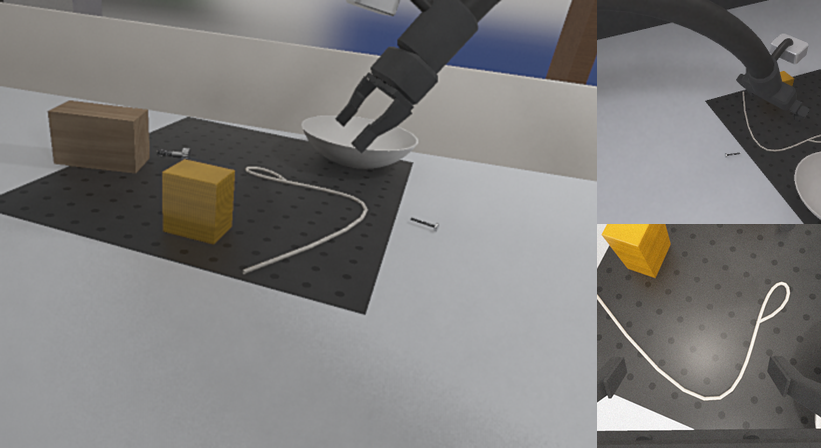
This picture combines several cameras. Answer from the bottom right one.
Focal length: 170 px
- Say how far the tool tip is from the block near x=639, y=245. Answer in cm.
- 13.3 cm in a straight line.
